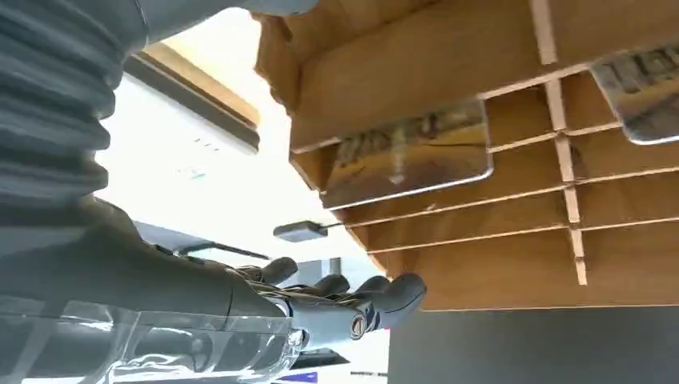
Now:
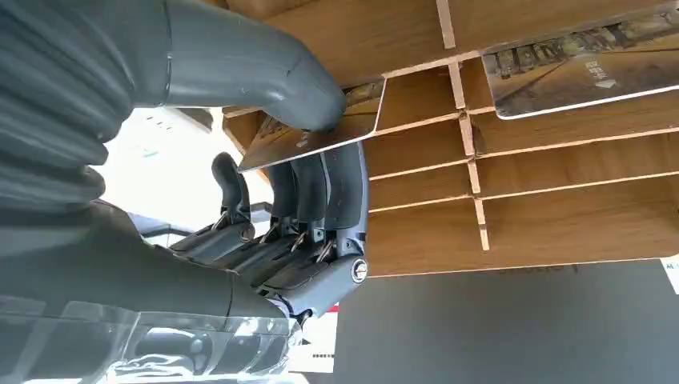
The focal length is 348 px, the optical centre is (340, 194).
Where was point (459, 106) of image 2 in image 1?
[557, 128]
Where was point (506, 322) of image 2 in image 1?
[605, 366]
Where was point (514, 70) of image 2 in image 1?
[643, 82]
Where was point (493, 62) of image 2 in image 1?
[609, 74]
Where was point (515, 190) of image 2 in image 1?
[624, 218]
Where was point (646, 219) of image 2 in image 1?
out of view
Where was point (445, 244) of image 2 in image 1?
[530, 277]
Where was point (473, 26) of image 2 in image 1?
[578, 36]
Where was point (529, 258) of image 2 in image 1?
[641, 295]
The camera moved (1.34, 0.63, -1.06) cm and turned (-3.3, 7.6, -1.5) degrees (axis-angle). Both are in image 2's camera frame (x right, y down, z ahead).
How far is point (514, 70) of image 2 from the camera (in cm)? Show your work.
In image 1: (643, 82)
Lens distortion: small
With the camera's turn undone = (643, 82) rotated by (3.3, -7.6, 1.5) degrees = (577, 78)
Shift in x = 577 - 514 = 63 px
Pixels from centre = 577 - 340 = 237 px
Depth = (focal length * move right - pixels from centre * move ahead) / shift = (348 * 1.34 - 237 * (-1.06)) / 63 = (466.32 - (-251.22)) / 63 = 717.54 / 63 = 11.4 cm
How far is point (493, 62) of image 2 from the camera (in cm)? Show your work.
In image 1: (609, 74)
Lens distortion: small
With the camera's turn undone = (609, 74) rotated by (3.3, -7.6, 1.5) degrees = (549, 69)
Shift in x = 549 - 493 = 56 px
Pixels from centre = 549 - 340 = 209 px
Depth = (focal length * move right - pixels from centre * move ahead) / shift = (348 * 1.34 - 209 * (-1.06)) / 56 = (466.32 - (-221.54)) / 56 = 687.86 / 56 = 12.3 cm
